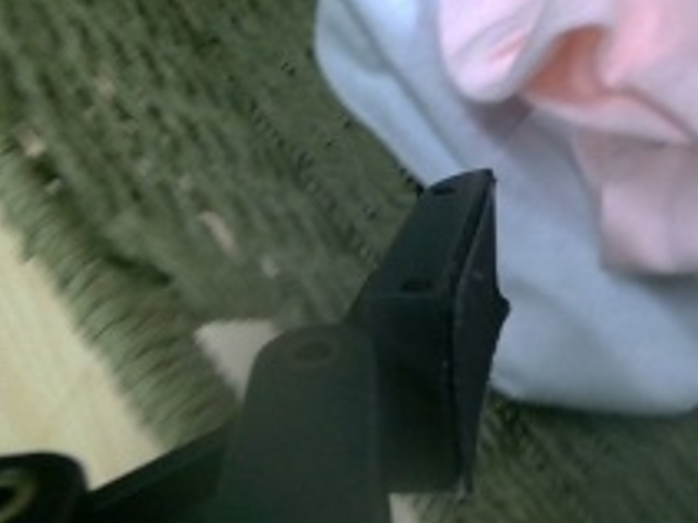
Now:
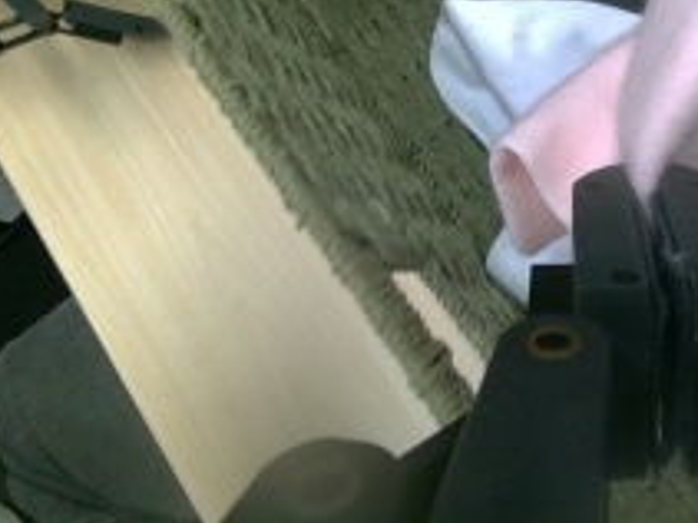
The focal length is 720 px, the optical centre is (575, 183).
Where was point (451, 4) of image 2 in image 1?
out of view
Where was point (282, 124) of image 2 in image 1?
[37, 103]
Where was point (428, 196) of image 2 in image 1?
[313, 218]
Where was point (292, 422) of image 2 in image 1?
out of view
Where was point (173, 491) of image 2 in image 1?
out of view
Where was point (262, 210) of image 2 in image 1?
hidden
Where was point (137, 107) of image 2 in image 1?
out of view
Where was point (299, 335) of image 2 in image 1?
hidden
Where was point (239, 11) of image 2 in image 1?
out of view
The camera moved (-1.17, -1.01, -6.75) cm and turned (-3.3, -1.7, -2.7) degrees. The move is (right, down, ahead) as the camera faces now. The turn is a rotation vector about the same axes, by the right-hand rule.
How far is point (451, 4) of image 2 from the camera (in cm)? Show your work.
Match in image 1: out of view, so can't triangulate
Estimated depth ≈ 25.4 cm
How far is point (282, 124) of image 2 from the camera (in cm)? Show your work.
Match in image 1: (37, 103)
Lens distortion: small
With the camera's turn undone = (37, 103) rotated by (3.3, 1.7, 2.7) degrees = (70, 38)
Parallax in x = 70 - 282 = -212 px
Pixels from centre = 70 - 575 = -505 px
Depth = (focal length · move right - pixels from centre · move ahead) / parallax = (720 · (-1.17) - (-505) · (-6.75)) / (-212) = (-842.4 - 3408.75) / (-212) = -4251.15 / (-212) = 20.1 cm
